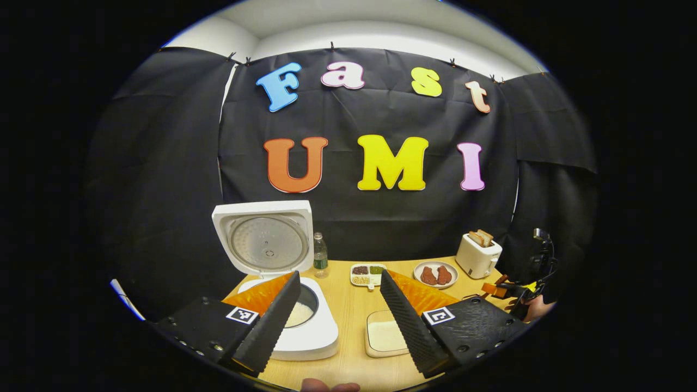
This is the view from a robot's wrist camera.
Which is at a greater distance from the camera, the surface at <363, 304> or the surface at <243, 153>? Return JSON.
Answer:
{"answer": "surface at <243, 153>"}
Now determine: the pale wooden table at <348, 305> or the surface at <419, 292>, which is farther from the camera? Return JSON.
Answer:
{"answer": "pale wooden table at <348, 305>"}
Distance between the pale wooden table at <348, 305> and the surface at <363, 304> please
(in centimeters) Return JSON.
Answer:
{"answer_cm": 4.9}
How far is the surface at <362, 243> from where the picture was taken? (in centimeters) Return JSON.
Answer:
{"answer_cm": 88.9}
Tell me if the surface at <319, 247> is beyond 100 cm from the camera. Return JSON.
Answer:
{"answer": false}
camera to the surface at <333, 273> distance pls
(in centimeters) Return JSON.
Answer:
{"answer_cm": 66.5}
In this photo, does the surface at <375, 282> lie less than 100 cm from the point the shot was taken from? Return JSON.
Answer:
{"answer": true}
